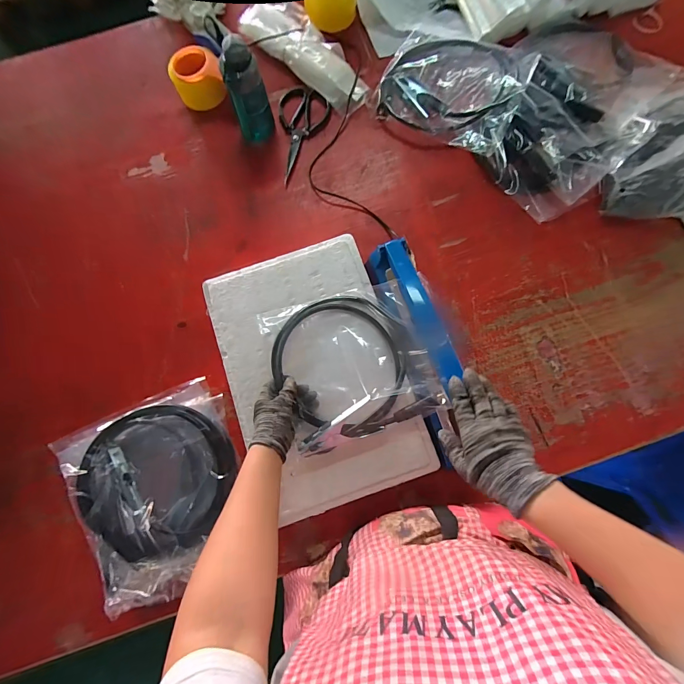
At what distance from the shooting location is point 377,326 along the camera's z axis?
1.866ft

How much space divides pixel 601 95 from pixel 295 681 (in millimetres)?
1045

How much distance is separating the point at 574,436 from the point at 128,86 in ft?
3.765

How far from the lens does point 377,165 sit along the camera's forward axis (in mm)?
698

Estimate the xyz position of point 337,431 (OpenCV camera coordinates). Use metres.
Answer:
(-0.007, 0.134, 0.505)

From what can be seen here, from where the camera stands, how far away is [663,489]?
77.8 centimetres

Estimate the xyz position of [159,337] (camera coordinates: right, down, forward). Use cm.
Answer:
(-34.5, -0.8, 63.9)

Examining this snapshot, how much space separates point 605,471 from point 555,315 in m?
0.486

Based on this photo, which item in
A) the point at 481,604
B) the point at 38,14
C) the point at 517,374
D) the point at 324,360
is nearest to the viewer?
the point at 481,604

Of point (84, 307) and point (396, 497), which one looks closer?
point (396, 497)

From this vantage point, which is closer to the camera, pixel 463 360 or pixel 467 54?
pixel 463 360

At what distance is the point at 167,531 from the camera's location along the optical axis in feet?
1.688

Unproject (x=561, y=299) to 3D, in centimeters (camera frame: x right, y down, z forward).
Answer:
(41.2, -8.0, 63.5)

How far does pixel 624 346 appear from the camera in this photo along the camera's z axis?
61.0 cm

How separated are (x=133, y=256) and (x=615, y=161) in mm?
959

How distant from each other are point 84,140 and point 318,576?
3.077 feet

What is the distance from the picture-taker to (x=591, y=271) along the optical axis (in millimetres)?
648

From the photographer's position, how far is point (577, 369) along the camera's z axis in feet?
2.003

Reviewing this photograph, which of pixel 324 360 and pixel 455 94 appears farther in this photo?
pixel 455 94

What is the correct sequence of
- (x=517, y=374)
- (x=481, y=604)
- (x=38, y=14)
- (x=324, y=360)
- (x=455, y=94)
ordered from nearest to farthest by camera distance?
(x=481, y=604)
(x=324, y=360)
(x=517, y=374)
(x=455, y=94)
(x=38, y=14)

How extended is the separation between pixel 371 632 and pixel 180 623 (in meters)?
0.166

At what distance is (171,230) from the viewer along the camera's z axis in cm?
67.7

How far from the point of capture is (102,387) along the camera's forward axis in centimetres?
60.7
